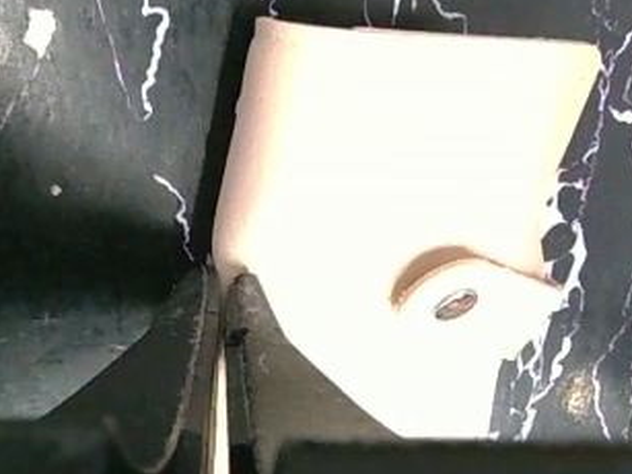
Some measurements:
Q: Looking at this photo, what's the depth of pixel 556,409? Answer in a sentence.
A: From the viewpoint of this photo, pixel 556,409 is 24.9 cm away.
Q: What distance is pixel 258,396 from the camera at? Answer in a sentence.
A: The camera is separated from pixel 258,396 by 8.8 cm.
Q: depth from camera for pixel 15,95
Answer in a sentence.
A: Looking through the camera, pixel 15,95 is about 11.7 cm away.
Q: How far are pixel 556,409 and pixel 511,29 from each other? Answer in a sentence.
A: The distance from pixel 556,409 to pixel 511,29 is 12.3 cm.
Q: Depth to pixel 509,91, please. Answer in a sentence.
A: Pixel 509,91 is at a depth of 16.2 cm.
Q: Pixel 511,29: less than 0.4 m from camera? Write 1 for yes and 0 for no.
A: 1
